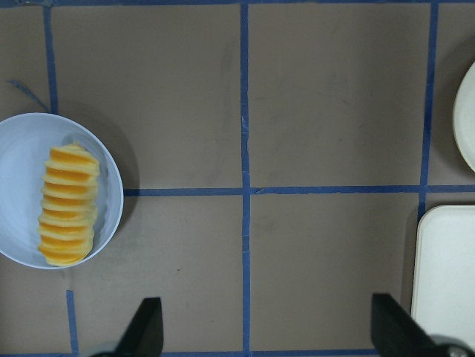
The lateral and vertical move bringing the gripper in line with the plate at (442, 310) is 0.271 m right and 0.158 m down.
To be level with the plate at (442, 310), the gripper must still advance 0.309 m.
